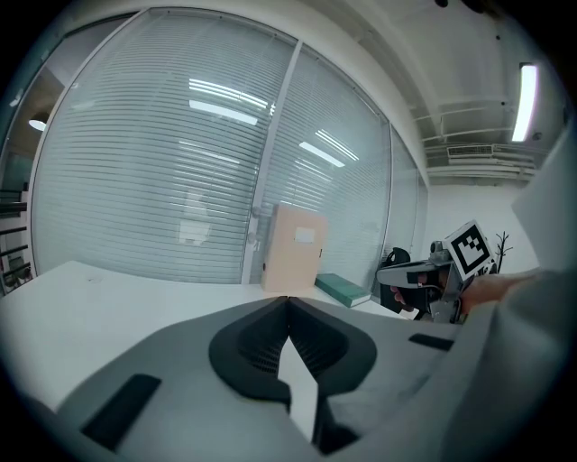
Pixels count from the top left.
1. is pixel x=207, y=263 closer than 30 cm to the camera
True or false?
false
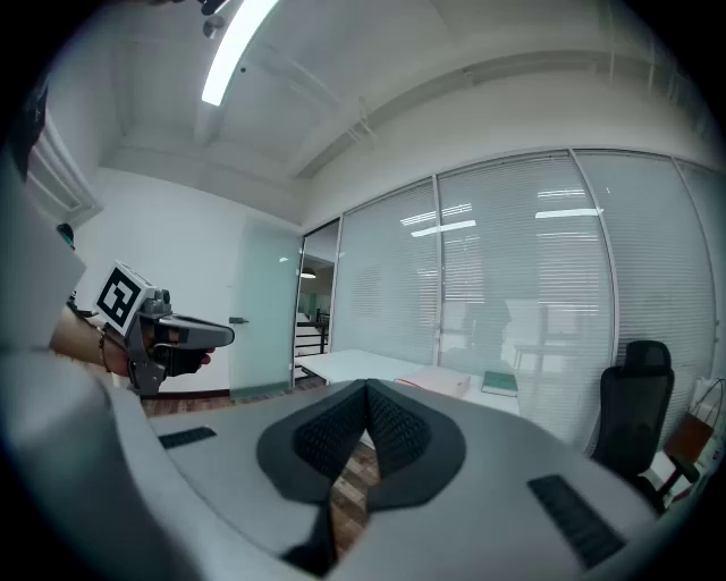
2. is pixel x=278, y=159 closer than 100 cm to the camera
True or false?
false
